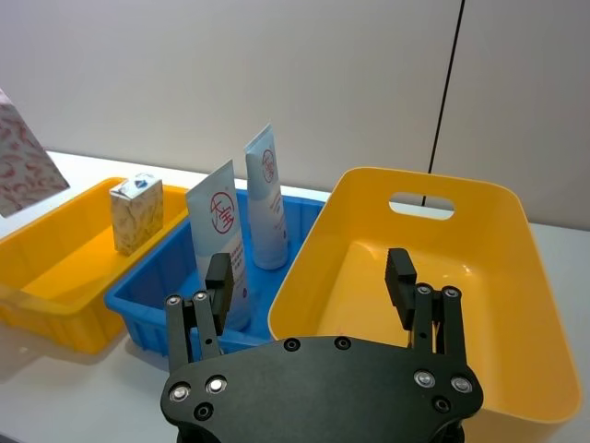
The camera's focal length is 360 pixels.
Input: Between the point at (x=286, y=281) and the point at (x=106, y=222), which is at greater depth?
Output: The point at (x=106, y=222), it's more distant.
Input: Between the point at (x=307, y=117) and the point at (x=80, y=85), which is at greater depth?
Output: The point at (x=80, y=85), it's more distant.
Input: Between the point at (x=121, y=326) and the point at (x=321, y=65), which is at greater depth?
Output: The point at (x=321, y=65), it's more distant.
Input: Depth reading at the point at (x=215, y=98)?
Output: Roughly 0.626 m from the viewpoint.
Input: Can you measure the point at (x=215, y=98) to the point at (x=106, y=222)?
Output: Somewhere around 0.273 m.
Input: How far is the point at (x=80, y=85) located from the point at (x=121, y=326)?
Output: ~0.545 m
